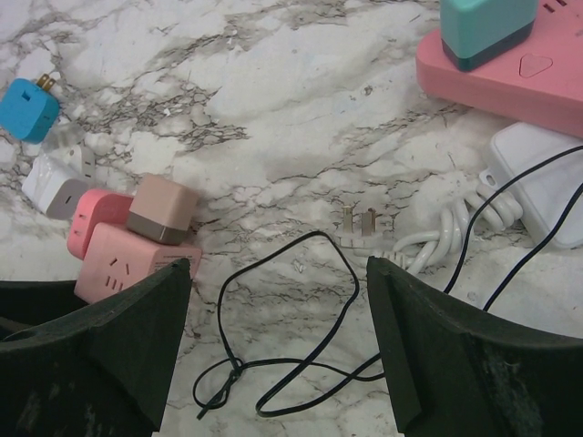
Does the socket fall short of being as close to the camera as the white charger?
no
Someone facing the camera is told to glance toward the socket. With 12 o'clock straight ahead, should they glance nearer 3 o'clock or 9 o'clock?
9 o'clock
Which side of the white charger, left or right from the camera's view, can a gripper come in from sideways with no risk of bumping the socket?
left
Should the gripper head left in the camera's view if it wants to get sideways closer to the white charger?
yes
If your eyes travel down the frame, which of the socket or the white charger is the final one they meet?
the white charger
